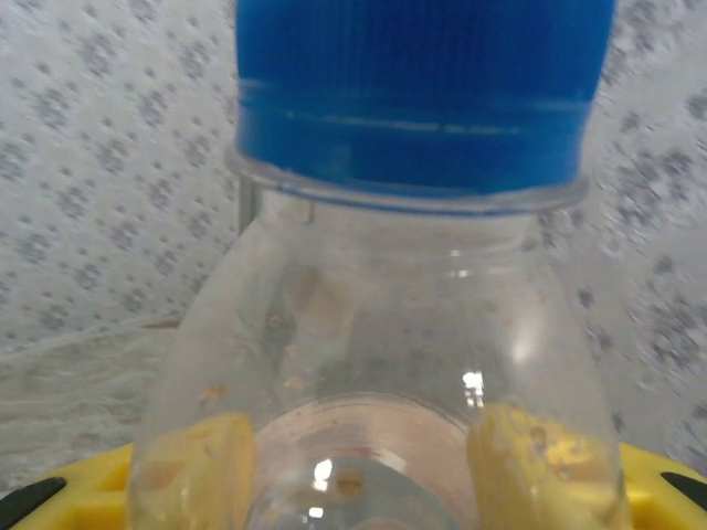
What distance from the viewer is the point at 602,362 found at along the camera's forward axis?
0.292 m

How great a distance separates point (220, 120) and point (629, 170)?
0.560m

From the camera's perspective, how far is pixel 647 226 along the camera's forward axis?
0.831 feet

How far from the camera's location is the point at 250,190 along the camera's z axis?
2.378 feet

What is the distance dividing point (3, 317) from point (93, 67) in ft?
1.281

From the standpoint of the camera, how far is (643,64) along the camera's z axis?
0.240m

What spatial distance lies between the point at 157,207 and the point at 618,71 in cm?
62.2

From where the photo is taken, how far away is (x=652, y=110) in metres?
0.240

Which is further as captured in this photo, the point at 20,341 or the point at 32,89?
the point at 20,341

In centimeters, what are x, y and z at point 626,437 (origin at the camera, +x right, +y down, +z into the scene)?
(18.4, 11.6, 28.8)

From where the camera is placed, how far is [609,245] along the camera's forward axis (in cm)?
27.4

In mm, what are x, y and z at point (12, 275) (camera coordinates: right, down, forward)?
(-486, 14, 606)

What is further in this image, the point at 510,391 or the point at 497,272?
the point at 497,272

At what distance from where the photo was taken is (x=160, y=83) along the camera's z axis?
575 mm

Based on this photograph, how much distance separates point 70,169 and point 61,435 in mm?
352

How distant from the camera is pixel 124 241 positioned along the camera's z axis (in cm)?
66.8

